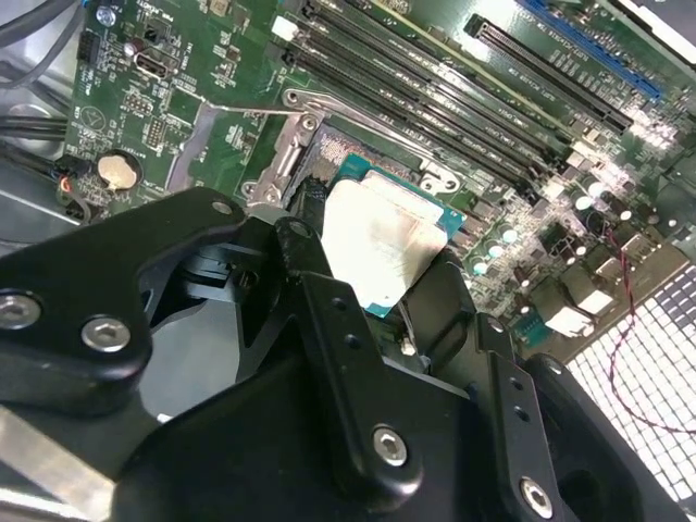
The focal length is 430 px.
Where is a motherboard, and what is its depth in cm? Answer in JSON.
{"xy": [537, 114], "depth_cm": 20.7}
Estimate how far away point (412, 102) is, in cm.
20.7
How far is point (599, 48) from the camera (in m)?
0.18
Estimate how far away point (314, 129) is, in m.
0.21
